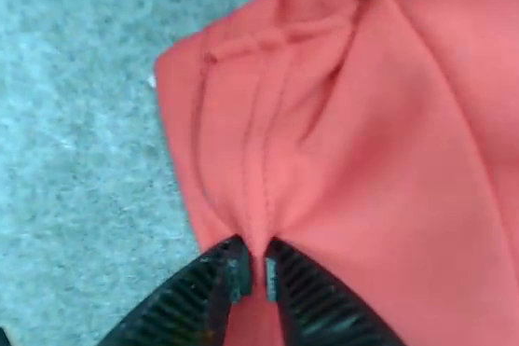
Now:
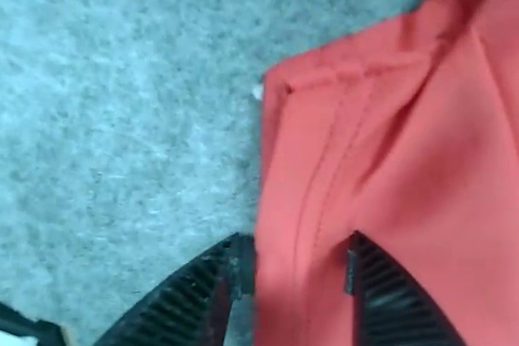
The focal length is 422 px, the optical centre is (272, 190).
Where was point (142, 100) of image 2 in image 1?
[41, 92]
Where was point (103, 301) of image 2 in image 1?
[39, 299]
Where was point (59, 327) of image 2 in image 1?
[1, 328]
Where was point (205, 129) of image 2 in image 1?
[109, 117]
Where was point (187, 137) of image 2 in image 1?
[93, 127]
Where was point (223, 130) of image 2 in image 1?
[126, 116]
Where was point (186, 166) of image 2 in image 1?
[97, 156]
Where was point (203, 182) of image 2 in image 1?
[116, 171]
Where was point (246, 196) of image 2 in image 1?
[162, 183]
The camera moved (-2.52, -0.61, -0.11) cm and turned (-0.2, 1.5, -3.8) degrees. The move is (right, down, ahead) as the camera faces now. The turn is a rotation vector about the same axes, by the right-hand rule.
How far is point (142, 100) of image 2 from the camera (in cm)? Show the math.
Same point in image 1: (41, 92)
Lens distortion: small
Corrected for the turn = (41, 92) rotated by (0.2, -1.5, 3.8) degrees = (33, 73)
Shift in x = 33 - 142 = -109 px
Pixels from centre = 33 - 272 = -239 px
Depth = (focal length × move right - pixels from centre × move ahead) / shift = (422 × (-2.52) - (-239) × (-0.11)) / (-109) = (-1063.44 - 26.29) / (-109) = -1089.73 / (-109) = 10.0 cm
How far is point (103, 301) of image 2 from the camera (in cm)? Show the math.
Same point in image 1: (39, 299)
Lens distortion: small
Corrected for the turn = (39, 299) rotated by (0.2, -1.5, 3.8) degrees = (18, 283)
Shift in x = 18 - 103 = -85 px
Pixels from centre = 18 - 272 = -254 px
Depth = (focal length × move right - pixels from centre × move ahead) / shift = (422 × (-2.52) - (-254) × (-0.11)) / (-85) = (-1063.44 - 27.94) / (-85) = -1091.38 / (-85) = 12.8 cm
